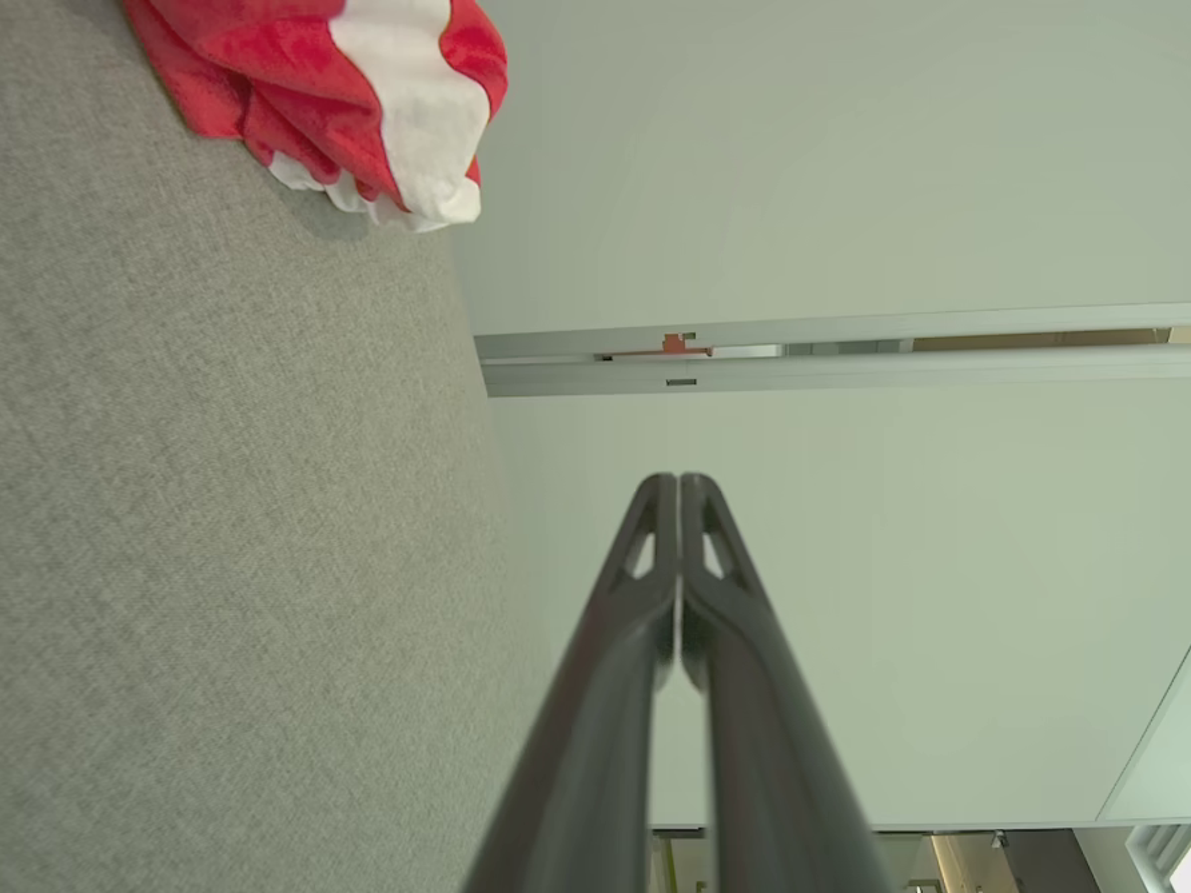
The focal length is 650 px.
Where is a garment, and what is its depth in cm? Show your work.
Pixel: (357, 84)
Opposite edges: (183, 115), (492, 115)
Apparent size = 492 - 183 = 309 px
Real size ≈ 9.2 cm
Depth = focal length × real size / apparent size = 650 × 9.2 / 309 = 19.4 cm
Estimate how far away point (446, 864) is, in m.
0.33
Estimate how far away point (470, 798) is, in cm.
36.9
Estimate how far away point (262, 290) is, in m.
0.21
